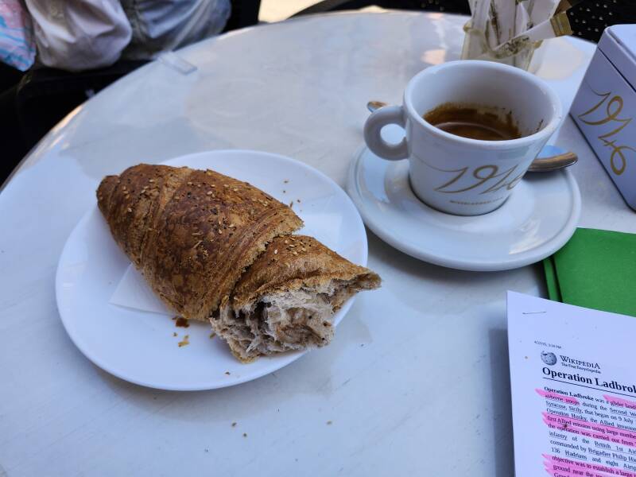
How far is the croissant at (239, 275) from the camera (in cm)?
22.8
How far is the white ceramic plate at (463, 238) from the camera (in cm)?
28.0
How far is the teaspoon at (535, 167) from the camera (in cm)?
29.9
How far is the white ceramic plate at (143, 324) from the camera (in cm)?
25.5
